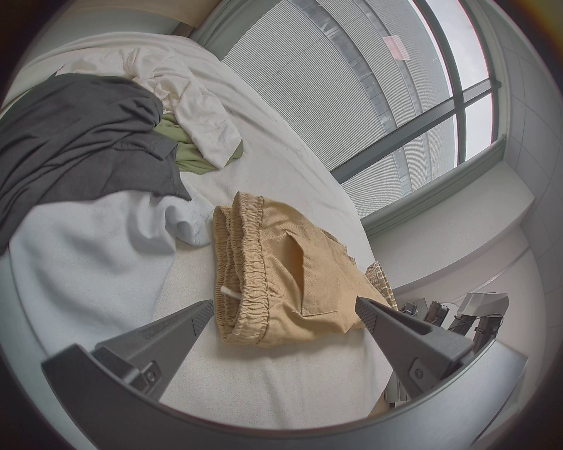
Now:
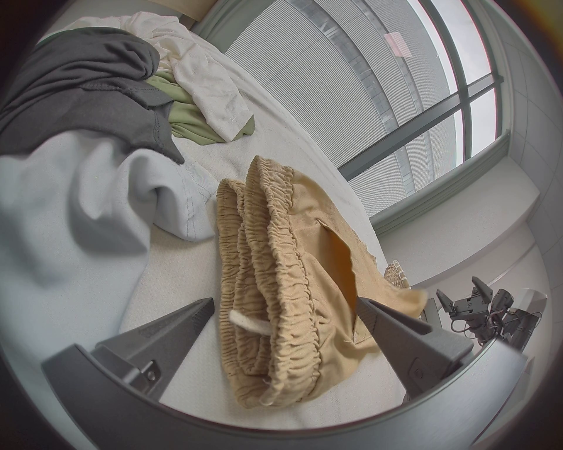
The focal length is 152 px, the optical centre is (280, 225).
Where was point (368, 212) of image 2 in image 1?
[363, 211]
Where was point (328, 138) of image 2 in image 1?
[321, 142]
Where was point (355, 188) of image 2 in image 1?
[350, 188]
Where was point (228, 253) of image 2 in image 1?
[221, 253]
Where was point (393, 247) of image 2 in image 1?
[388, 245]
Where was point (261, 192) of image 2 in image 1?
[240, 217]
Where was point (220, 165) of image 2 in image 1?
[214, 191]
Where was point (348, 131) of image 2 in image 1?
[341, 135]
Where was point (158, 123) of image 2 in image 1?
[172, 171]
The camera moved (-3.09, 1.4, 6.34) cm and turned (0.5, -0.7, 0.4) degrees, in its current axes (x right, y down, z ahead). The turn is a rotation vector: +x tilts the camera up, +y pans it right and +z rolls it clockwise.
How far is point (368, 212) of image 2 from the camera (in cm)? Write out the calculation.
In image 1: (363, 211)
Lens distortion: too large to triangulate
Estimated depth ≈ 162.9 cm
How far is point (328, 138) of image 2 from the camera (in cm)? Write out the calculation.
In image 1: (321, 142)
Lens distortion: too large to triangulate
Estimated depth ≈ 111.1 cm
